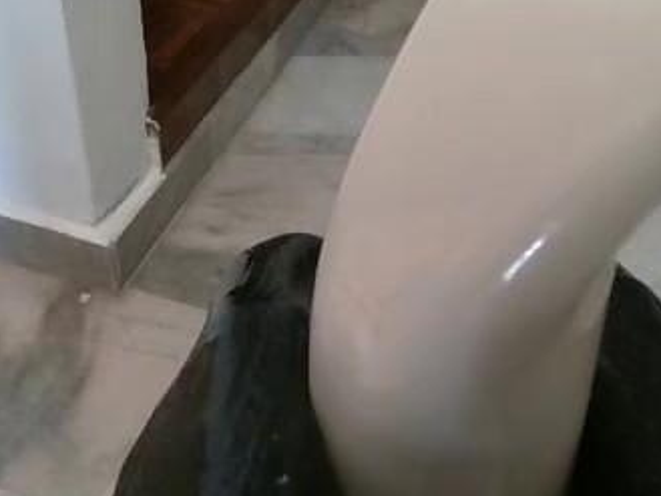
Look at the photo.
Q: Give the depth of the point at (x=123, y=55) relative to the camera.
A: Around 0.911m.
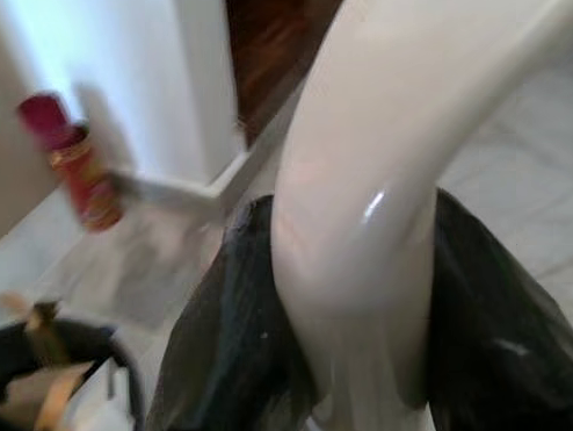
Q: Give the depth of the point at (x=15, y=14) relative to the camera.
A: Around 0.887m.
